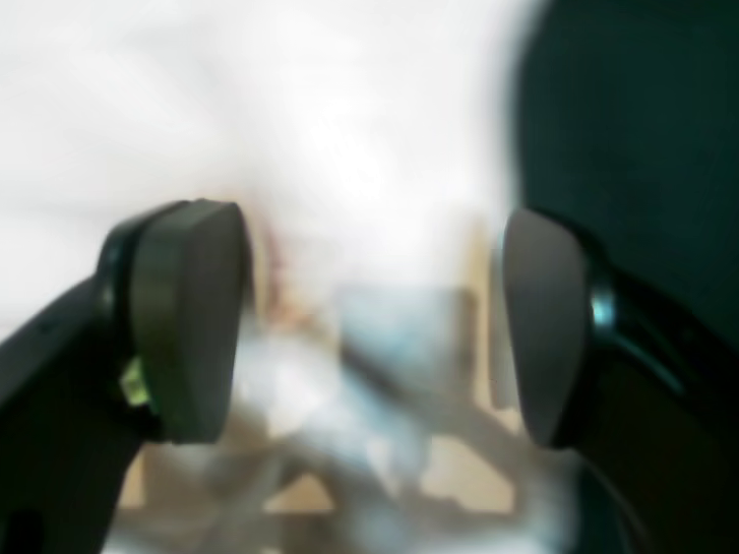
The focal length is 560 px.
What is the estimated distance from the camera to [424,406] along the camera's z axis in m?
0.145

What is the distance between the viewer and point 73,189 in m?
0.129

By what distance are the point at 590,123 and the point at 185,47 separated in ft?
0.325

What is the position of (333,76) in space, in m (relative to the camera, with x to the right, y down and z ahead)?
(-0.008, -0.047, 0.133)

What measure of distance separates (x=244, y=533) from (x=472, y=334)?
7.9 centimetres

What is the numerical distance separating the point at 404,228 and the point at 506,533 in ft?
0.293

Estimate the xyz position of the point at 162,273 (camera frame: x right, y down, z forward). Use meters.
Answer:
(-0.030, 0.000, 0.080)

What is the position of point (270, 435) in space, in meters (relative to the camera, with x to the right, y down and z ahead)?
(-0.025, 0.041, 0.142)

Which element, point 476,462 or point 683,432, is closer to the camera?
point 683,432

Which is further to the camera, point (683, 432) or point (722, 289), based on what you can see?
point (722, 289)

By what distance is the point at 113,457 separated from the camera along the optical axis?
0.081m

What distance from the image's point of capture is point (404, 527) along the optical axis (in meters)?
0.149

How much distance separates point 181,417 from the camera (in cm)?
8.7

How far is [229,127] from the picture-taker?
0.432 ft

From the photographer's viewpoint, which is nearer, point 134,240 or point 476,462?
point 134,240

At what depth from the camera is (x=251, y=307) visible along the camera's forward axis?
0.450 ft

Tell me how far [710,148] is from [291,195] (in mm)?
109

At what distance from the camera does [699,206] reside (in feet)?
0.482

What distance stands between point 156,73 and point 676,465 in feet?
0.413

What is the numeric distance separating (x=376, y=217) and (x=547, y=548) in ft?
0.343

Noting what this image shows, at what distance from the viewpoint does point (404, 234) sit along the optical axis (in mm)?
139
